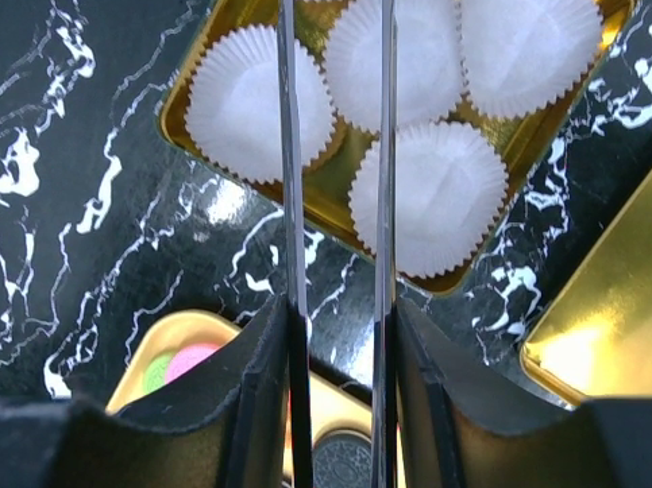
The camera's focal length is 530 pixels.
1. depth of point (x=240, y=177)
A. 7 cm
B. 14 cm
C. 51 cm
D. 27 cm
D
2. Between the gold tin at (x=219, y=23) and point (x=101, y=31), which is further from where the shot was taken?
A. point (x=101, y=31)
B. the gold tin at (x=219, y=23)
A
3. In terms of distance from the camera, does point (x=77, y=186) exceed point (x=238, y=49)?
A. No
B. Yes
B
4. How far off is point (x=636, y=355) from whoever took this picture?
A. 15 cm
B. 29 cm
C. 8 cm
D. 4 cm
B
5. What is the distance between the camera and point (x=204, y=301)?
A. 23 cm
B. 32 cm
B
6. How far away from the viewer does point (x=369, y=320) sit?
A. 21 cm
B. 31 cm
B
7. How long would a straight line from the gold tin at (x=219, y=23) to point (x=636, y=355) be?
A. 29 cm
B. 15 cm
A
